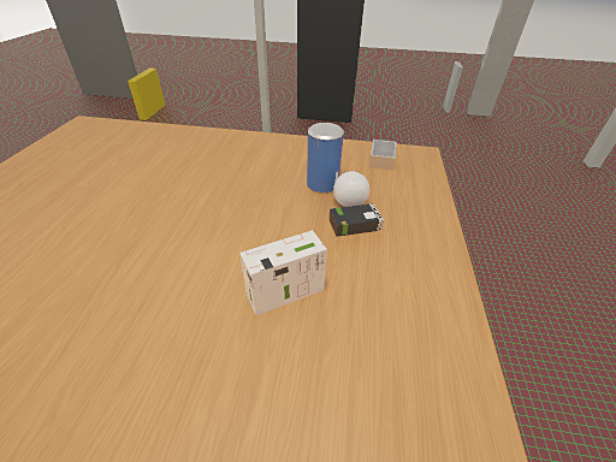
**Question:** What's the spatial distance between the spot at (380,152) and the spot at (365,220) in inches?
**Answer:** Around 12 in

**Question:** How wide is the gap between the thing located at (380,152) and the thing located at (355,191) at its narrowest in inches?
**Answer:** Around 5 in

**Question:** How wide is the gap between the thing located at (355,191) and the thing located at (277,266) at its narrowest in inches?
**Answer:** Around 6 in

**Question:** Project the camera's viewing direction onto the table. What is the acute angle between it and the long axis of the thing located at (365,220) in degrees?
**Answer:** Around 76°

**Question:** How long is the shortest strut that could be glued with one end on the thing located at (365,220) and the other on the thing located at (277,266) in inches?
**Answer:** Around 4 in

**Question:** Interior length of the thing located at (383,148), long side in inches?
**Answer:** Around 3 in

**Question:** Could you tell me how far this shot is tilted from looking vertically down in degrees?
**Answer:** Around 49°

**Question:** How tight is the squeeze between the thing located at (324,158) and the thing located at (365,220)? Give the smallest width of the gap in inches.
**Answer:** Around 3 in

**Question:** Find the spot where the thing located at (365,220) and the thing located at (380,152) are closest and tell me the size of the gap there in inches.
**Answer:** Around 7 in

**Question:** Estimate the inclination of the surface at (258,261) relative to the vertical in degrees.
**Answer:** Around 90°

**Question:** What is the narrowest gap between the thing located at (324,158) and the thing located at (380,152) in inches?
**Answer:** Around 4 in

